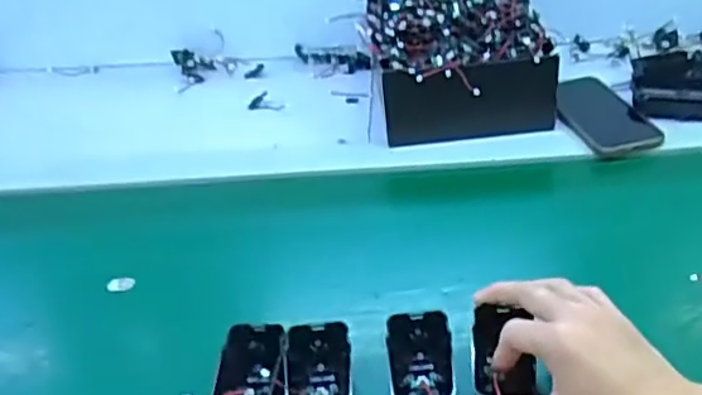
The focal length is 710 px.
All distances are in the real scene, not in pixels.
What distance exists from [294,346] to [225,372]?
0.168 feet

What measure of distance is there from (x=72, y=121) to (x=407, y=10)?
40.0 centimetres

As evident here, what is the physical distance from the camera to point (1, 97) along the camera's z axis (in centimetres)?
92.8

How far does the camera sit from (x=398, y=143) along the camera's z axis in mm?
747

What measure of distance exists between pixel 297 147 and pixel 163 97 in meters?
0.21

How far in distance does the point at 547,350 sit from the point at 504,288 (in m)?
0.07

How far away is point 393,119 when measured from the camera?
73.1 cm

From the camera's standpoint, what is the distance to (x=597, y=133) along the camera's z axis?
2.468ft

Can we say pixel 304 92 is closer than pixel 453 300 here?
No

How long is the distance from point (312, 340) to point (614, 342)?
20.6cm

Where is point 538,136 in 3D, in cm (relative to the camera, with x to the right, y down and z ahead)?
(19.9, -6.5, 74.6)

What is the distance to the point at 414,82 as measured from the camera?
701 mm

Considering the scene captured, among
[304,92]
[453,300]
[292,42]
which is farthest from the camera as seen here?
[292,42]

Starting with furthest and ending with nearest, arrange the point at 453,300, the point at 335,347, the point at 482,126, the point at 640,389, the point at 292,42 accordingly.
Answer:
the point at 292,42, the point at 482,126, the point at 453,300, the point at 335,347, the point at 640,389

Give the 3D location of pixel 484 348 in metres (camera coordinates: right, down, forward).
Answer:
(0.093, 0.106, 0.487)

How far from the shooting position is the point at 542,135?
74.5cm

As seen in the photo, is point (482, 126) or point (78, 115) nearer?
point (482, 126)

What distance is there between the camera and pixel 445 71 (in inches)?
27.11

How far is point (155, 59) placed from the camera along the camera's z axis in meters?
0.97

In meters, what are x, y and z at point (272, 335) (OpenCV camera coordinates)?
(-0.054, 0.095, 0.499)

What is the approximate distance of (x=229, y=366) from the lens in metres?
0.50

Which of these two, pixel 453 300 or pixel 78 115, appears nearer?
pixel 453 300

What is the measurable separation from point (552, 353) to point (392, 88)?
370mm
